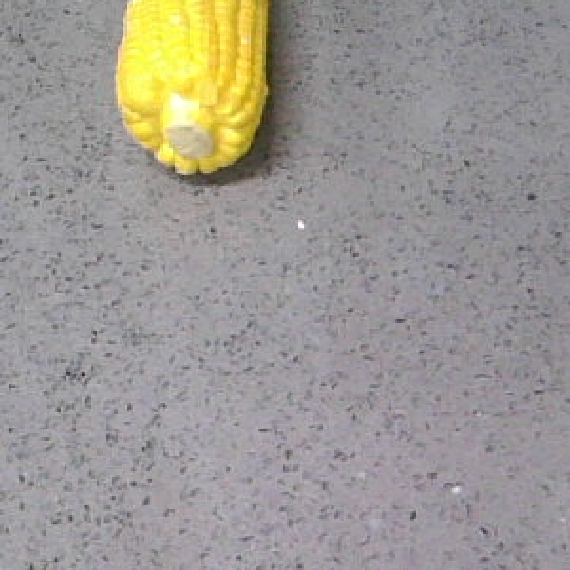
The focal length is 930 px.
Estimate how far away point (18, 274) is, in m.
0.313
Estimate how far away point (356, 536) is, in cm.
26.5
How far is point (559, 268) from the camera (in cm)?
31.8
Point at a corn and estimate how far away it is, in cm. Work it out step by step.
Position in the image: (192, 52)
Edge pixels: (118, 58), (265, 58)
Span in pixels = 265 - 118 = 147 px
Actual span ~ 5.0 cm
Depth = focal length * actual span / span in pixels = 930 * 5.0 / 147 = 31.6 cm
